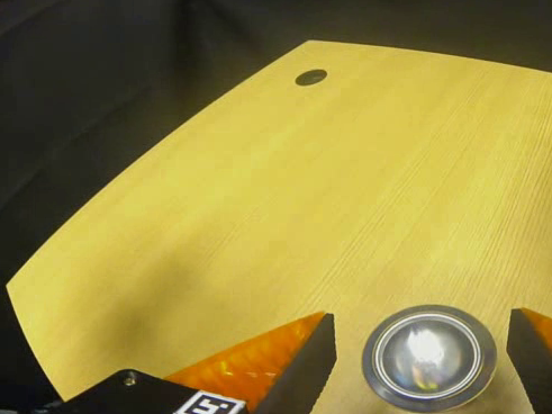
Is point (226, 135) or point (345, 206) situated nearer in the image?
point (345, 206)

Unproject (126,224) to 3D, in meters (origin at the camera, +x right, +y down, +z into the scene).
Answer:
(-0.196, 0.029, 0.433)

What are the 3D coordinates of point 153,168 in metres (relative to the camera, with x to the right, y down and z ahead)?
(-0.180, -0.055, 0.495)

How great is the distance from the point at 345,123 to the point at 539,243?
0.892ft

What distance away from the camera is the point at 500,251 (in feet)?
0.80

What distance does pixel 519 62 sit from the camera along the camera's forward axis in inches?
17.37

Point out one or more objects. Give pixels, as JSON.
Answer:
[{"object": "upright silver metal pop can", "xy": [428, 357]}]

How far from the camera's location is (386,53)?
0.52 metres

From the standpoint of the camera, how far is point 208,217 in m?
0.39

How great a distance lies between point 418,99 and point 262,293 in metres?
0.32

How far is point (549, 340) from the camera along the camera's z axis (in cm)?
9.3

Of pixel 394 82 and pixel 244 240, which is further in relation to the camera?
pixel 394 82

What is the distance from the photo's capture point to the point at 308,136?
425 mm

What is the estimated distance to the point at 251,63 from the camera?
82.7cm

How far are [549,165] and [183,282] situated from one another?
0.38 m

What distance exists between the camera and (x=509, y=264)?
0.23 m

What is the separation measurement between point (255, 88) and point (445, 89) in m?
0.30

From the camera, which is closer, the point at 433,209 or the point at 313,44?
the point at 433,209
